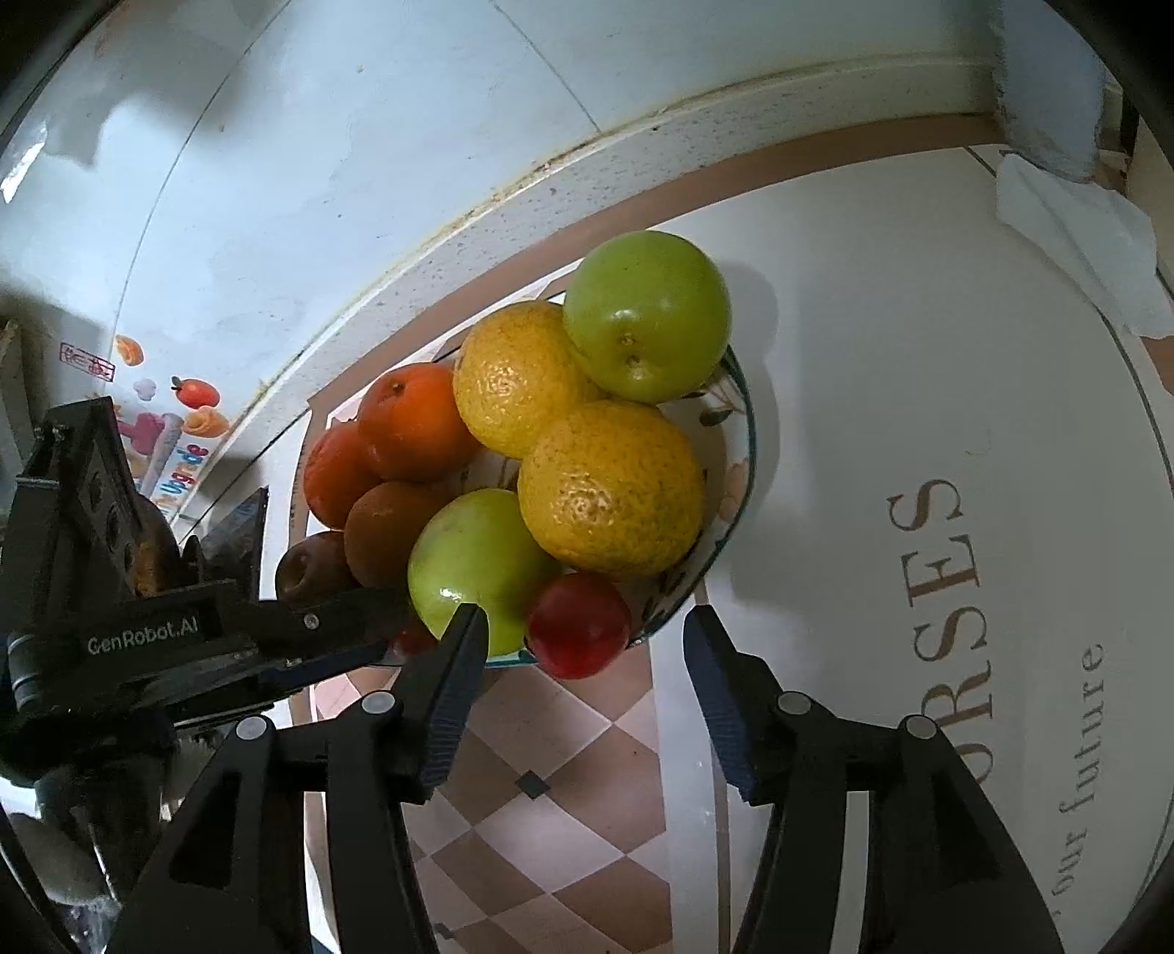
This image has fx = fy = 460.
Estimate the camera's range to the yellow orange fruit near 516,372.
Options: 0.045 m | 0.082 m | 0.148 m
0.148 m
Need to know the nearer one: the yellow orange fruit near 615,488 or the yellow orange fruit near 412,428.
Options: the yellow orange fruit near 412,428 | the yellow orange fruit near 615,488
the yellow orange fruit near 615,488
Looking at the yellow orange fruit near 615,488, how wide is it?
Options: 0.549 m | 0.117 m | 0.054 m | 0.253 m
0.054 m
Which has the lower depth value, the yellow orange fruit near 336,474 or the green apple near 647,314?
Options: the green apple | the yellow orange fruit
the green apple
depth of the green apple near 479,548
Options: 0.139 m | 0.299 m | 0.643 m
0.139 m
